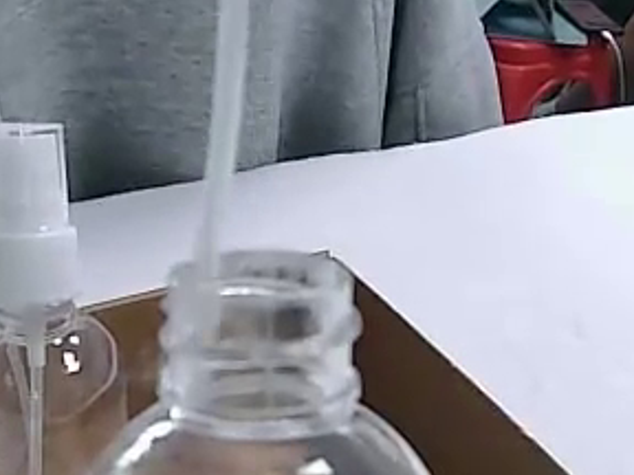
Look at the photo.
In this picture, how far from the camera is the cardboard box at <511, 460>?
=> 11.4 inches
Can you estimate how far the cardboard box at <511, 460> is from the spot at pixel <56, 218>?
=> 5.8 inches
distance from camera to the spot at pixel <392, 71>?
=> 23.4 inches
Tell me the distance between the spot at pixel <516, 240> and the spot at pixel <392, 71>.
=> 6.2 inches
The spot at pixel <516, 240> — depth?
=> 18.9 inches
